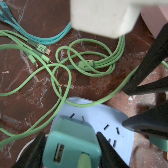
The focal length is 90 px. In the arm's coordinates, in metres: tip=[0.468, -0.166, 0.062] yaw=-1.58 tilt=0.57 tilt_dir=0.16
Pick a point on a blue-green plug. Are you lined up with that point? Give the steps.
Blue-green plug: at (72, 146)
Where the gripper would land: (69, 138)
Offset right in the picture ≈ 0.004 m
Offset up in the picture ≈ 0.006 m, ignoring height (the point only appears below the landing spot because of the viewpoint)
Picture right, in the arm's axes = (cos(yaw), sin(yaw)) = (cos(-1.58), sin(-1.58)) = (-0.009, -1.000)
Picture up, in the arm's axes = (-sin(yaw), cos(yaw)) = (1.000, -0.009)
Move = offset right × picture right + offset up × picture up = 0.004 × (-0.009, -1.000) + 0.006 × (1.000, -0.009) = (0.006, -0.004) m
New position = tip + move = (0.468, -0.166) + (0.006, -0.004) = (0.474, -0.170) m
Length of the move = √(0.006² + (-0.004)²) = 0.007 m
Lined up (within 0.02 m)? 0.007 < 0.02, so yes
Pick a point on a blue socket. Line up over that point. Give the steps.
Blue socket: at (97, 113)
Where the gripper would land: (69, 138)
Offset right in the picture ≈ 0.031 m
Offset up in the picture ≈ 0.018 m
Picture right, in the arm's axes = (cos(yaw), sin(yaw)) = (cos(-1.58), sin(-1.58)) = (-0.009, -1.000)
Picture up, in the arm's axes = (-sin(yaw), cos(yaw)) = (1.000, -0.009)
Move = offset right × picture right + offset up × picture up = 0.031 × (-0.009, -1.000) + 0.018 × (1.000, -0.009) = (0.018, -0.031) m
New position = tip + move = (0.468, -0.166) + (0.018, -0.031) = (0.486, -0.197) m
Length of the move = √(0.018² + (-0.031)²) = 0.036 m
Lined up before the move (within 0.02 m)? 0.036 ≥ 0.02, so no
